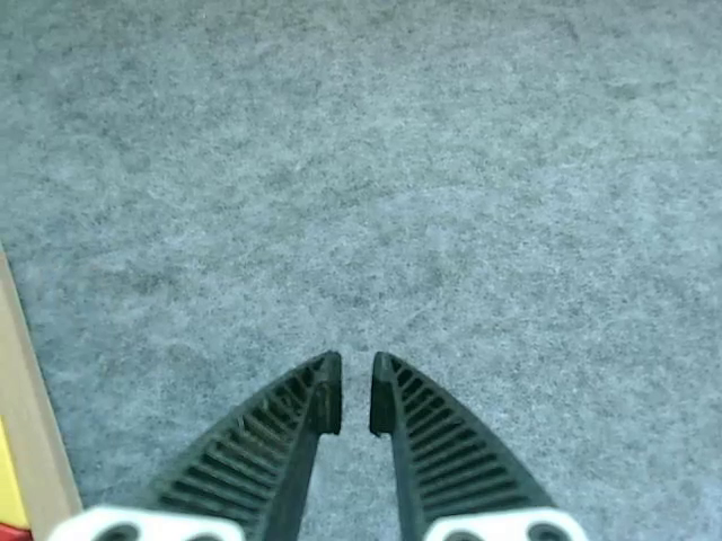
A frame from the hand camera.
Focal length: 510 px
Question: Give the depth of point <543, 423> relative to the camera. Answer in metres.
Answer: 0.161

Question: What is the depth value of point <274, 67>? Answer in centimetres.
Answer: 22.6

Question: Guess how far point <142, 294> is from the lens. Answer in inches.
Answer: 7.0

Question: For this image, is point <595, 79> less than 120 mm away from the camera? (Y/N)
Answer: N

